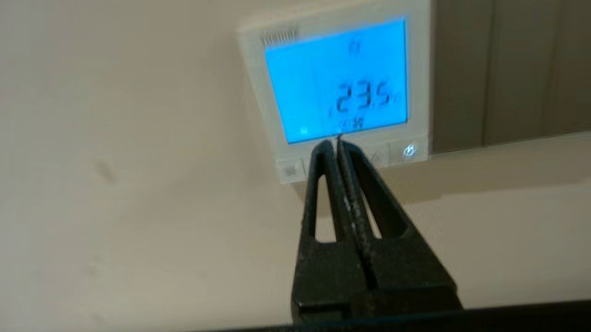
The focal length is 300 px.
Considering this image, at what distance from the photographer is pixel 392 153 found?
16.1 centimetres

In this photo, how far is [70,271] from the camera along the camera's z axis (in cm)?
24.1

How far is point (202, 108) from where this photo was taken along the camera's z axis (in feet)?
0.551

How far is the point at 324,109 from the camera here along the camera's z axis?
0.150 meters

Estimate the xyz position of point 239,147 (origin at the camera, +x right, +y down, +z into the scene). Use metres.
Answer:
(-0.035, -0.012, 0.180)

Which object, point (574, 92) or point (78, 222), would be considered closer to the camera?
point (574, 92)

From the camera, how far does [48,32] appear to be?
15.0 cm

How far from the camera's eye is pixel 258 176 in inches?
7.50

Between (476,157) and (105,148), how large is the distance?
0.228 metres

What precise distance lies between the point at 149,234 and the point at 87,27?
0.455 ft

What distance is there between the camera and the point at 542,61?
0.141 meters

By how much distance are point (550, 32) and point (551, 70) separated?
1.9 cm

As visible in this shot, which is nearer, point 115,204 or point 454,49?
point 454,49

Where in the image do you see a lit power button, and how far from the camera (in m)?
(408, 150), 0.160 m

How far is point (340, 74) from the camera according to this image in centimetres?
14.1

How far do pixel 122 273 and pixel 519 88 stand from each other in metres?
0.298

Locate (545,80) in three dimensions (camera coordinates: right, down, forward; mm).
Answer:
(123, -44, 146)
